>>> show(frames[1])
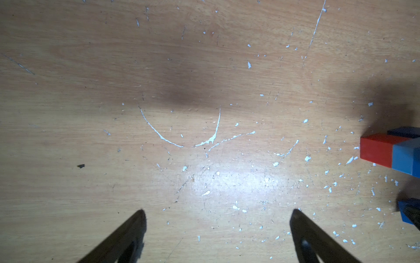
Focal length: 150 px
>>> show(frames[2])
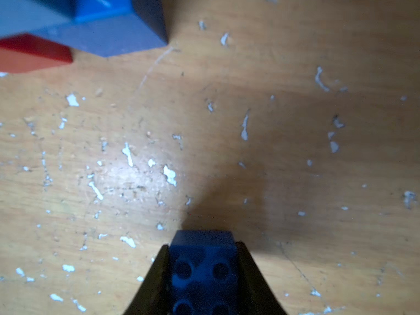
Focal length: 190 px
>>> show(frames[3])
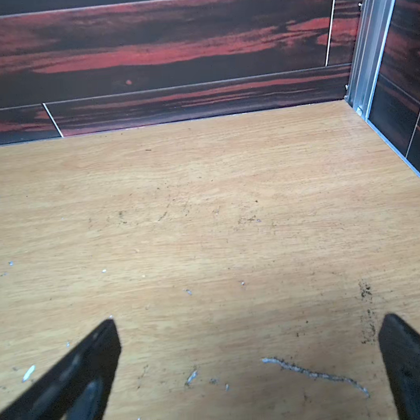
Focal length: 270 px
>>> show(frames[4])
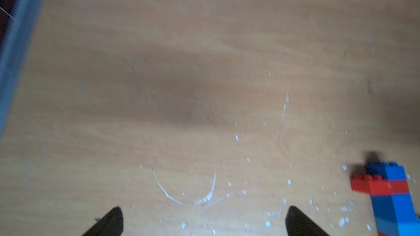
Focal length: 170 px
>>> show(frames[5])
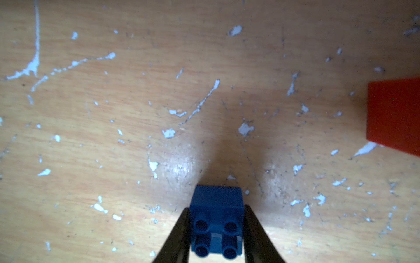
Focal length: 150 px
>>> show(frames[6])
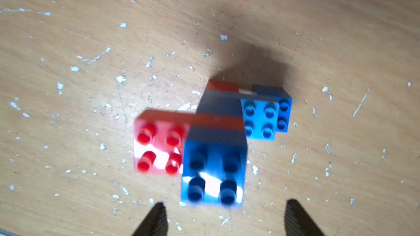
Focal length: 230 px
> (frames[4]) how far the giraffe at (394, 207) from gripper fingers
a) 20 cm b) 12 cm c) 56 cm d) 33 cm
d
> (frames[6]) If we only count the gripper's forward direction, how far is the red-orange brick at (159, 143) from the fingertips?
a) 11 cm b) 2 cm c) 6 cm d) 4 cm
d
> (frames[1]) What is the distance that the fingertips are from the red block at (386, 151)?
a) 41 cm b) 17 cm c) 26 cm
c
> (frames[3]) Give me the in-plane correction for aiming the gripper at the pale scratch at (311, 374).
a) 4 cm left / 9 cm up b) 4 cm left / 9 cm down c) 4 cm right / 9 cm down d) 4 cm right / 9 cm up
c
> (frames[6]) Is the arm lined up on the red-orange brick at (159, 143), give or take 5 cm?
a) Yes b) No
a
